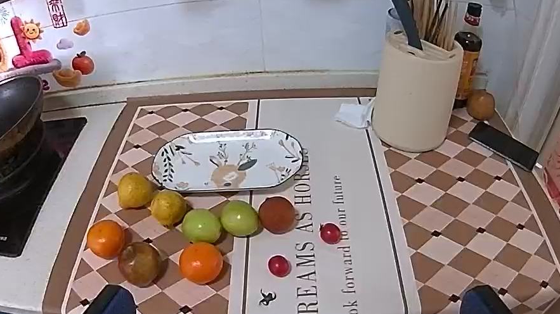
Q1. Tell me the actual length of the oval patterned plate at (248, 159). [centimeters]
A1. 28.1 centimetres

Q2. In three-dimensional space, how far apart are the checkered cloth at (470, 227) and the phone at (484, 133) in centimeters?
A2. 27.4 centimetres

